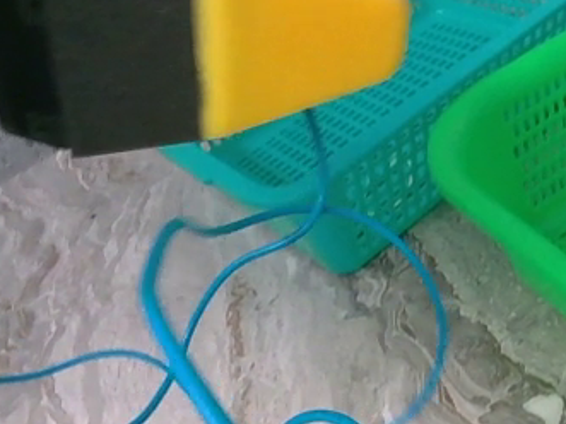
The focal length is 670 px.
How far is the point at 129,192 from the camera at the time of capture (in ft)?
1.942

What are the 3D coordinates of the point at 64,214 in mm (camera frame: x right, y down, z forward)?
(-183, 4, 602)

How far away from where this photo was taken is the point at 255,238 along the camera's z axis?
489mm

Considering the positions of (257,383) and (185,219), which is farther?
(185,219)

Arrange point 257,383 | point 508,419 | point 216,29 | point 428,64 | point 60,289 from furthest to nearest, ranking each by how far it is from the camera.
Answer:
point 428,64 > point 60,289 > point 257,383 > point 508,419 > point 216,29

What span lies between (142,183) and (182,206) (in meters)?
0.061

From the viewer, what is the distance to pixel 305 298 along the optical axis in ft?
1.402

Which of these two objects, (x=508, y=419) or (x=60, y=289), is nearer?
(x=508, y=419)

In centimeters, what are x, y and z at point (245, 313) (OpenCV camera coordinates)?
(-2.4, 6.6, 43.6)

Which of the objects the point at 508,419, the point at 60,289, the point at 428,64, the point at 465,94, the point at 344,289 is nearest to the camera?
the point at 508,419

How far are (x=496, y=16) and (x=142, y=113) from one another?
1.712 ft

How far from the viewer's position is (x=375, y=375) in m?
0.364

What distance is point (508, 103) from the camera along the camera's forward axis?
35.9 centimetres

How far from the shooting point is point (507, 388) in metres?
0.327

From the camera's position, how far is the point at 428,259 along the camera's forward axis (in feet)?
1.360

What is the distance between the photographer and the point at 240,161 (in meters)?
0.562

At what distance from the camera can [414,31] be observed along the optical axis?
2.056ft

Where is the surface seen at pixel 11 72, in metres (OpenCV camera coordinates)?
(-0.054, -0.027, 0.146)

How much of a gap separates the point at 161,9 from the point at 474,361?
11.18 inches

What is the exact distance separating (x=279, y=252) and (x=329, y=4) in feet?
1.172

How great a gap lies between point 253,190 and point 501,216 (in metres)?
0.127

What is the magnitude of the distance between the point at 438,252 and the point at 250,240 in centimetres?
14.2

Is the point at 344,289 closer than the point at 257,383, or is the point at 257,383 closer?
the point at 257,383
